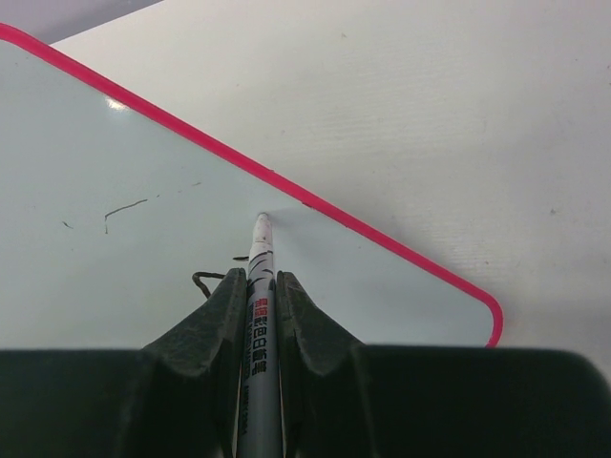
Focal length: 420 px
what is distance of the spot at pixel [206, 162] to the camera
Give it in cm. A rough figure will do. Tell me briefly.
It's about 17 centimetres away.
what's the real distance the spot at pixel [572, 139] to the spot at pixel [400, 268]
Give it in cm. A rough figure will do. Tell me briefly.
14 centimetres
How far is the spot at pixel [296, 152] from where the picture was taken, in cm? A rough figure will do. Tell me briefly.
I'd say 33 centimetres.
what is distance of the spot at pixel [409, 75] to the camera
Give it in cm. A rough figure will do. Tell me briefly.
Its depth is about 31 centimetres.
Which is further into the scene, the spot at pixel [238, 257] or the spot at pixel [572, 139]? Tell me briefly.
Farther: the spot at pixel [572, 139]
